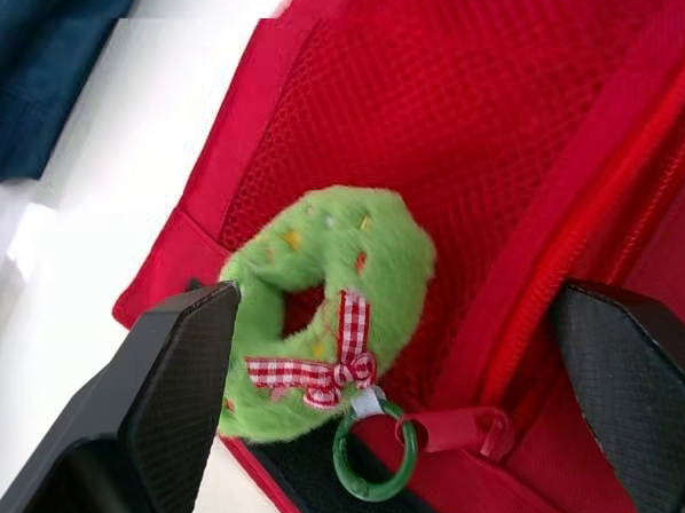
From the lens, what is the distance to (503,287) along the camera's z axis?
9.7 centimetres

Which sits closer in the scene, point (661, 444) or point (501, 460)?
point (661, 444)

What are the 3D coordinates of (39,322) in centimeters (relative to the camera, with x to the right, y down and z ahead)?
(-16.7, 3.6, 25.3)

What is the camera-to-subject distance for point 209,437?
82 millimetres

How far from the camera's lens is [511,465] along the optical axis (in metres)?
0.091

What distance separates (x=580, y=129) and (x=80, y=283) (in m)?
0.241

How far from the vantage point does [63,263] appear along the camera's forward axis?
0.257 metres

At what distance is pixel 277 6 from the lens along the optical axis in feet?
0.701

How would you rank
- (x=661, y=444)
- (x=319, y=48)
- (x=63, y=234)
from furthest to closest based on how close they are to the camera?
(x=63, y=234), (x=319, y=48), (x=661, y=444)

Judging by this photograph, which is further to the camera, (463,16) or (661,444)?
(463,16)

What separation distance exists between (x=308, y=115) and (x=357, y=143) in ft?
0.093

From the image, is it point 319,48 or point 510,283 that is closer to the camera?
point 510,283

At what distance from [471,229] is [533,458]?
0.166 feet

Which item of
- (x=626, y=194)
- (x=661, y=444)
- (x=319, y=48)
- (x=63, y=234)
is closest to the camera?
(x=661, y=444)

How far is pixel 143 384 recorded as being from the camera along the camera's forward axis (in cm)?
6.2

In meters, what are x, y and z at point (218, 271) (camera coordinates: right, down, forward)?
(-0.043, 0.005, 0.159)

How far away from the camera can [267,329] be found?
0.111 metres

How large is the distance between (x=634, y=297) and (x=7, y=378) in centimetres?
30.0

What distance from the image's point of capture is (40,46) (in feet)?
0.947

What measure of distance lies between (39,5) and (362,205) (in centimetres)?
29.2

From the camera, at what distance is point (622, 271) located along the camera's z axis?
92mm

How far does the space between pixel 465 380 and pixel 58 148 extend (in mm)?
322

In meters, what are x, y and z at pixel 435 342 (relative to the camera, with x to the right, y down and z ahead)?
(0.022, 0.020, 0.108)
